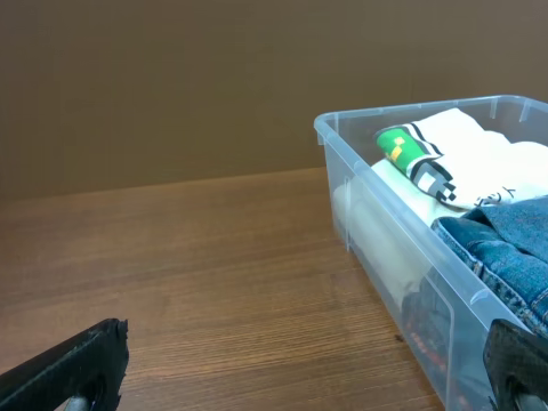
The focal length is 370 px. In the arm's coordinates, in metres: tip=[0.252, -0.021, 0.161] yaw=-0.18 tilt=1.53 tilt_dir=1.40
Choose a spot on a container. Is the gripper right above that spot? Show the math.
Container: at (451, 357)
Going straight down, the gripper lands: below the image
Offset right in the image ~ 0.079 m
Offset up in the image ~ 0.080 m
Image right, in the arm's axes = (cos(yaw), sin(yaw)) = (cos(-0.18), sin(-0.18)) = (0.984, -0.179)
Image up, in the arm's axes = (-sin(yaw), cos(yaw)) = (0.179, 0.984)
Move = offset right * image right + offset up * image up = 0.079 * (0.984, -0.179) + 0.080 * (0.179, 0.984) = (0.092, 0.065) m
Target = tip + move = (0.252, -0.021) + (0.092, 0.065) = (0.344, 0.044) m
Length of the move = sqrt(0.092**2 + 0.065**2) = 0.113 m
Lined up (within 0.02 m)? 0.113 >= 0.02, so no
